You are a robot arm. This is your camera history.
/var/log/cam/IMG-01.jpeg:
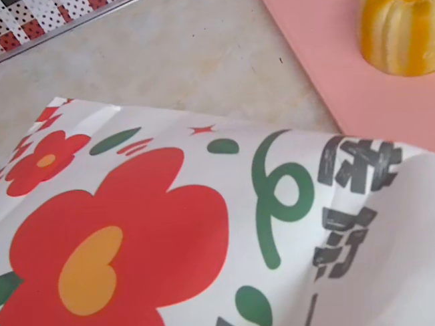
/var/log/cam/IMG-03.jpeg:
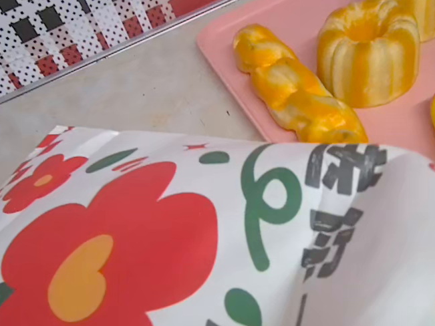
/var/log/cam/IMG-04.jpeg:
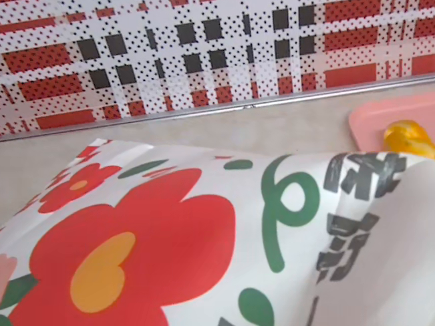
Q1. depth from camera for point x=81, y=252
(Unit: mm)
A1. 168 mm.

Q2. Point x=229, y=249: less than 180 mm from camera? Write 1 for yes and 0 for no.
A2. 1

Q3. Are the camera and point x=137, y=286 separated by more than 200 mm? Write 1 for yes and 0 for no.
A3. 0

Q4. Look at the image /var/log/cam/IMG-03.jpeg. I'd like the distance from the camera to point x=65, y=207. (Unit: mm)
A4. 195 mm.

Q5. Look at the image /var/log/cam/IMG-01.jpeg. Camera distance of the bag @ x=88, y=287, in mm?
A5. 162 mm.

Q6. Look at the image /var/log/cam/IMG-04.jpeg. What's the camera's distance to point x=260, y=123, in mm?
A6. 519 mm.

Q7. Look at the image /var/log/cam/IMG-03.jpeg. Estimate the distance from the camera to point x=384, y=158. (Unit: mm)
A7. 143 mm.

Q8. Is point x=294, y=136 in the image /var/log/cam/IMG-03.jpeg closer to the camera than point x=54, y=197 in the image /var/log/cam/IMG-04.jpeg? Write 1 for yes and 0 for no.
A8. 0

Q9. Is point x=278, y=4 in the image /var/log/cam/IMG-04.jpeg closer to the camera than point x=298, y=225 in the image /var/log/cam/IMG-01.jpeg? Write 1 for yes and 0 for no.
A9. 0

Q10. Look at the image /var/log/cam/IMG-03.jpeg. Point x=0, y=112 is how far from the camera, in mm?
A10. 538 mm.

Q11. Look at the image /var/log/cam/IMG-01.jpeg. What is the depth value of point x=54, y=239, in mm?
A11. 184 mm.

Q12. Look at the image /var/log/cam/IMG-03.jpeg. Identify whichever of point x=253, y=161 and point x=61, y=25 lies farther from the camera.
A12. Point x=61, y=25.

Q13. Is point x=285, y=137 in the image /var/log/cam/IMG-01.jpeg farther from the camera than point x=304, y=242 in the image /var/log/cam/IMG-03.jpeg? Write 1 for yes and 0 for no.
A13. 1

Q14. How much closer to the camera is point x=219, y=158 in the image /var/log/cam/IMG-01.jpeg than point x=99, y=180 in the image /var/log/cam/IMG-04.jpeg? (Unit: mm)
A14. 34 mm.

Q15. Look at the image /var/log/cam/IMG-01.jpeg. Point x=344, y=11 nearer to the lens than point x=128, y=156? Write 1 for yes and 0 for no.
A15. 0

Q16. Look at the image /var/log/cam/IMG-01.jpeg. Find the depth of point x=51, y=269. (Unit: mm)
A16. 174 mm.

